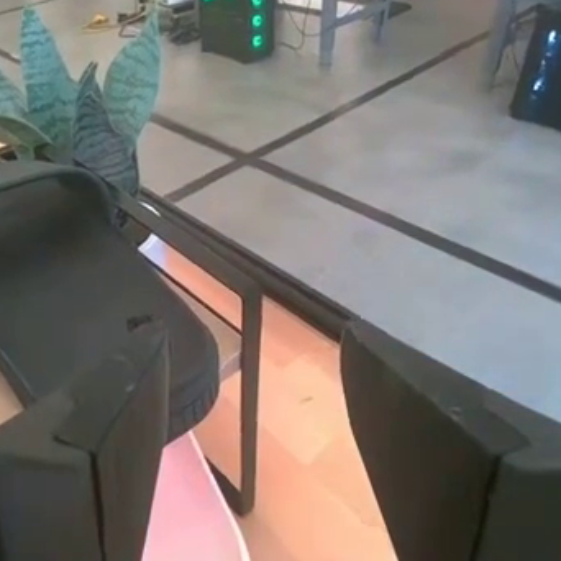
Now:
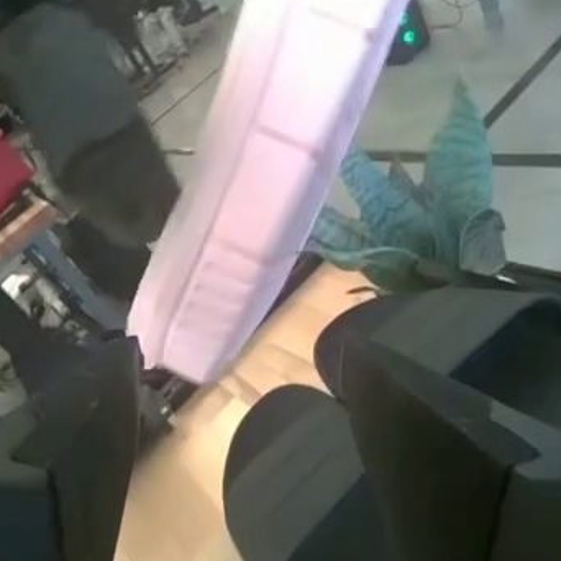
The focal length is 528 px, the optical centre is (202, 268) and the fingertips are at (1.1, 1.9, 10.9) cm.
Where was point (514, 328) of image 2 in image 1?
[42, 187]
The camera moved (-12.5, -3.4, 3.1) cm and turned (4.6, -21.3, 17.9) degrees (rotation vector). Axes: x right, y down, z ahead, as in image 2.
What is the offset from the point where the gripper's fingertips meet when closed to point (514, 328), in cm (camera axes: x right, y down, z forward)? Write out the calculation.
Match in image 1: (42, 187)
Lens distortion: small
Without the rotation = (42, 187) rotated by (-4.6, 21.3, -17.9) degrees = (231, 253)
Shift in x = 231 - 514 = -283 px
Pixels from centre = 231 - 202 = 29 px
Depth = (focal length * move right - pixels from centre * move ahead) / shift = (528 * (-12.5) - 29 * 3.1) / (-283) = (-6600 - 89.9) / (-283) = -6689.9 / (-283) = 23.6 cm
Right of the camera ≈ 14.1 cm
Down from the camera ≈ 2.7 cm
From the fingertips = (right, down, depth) - fingertips = (14.1, 2.7, 23.6) - (1.1, 1.9, 10.9) = (13.0, 0.8, 12.7) cm
Would closing now pinch that exact spot? no
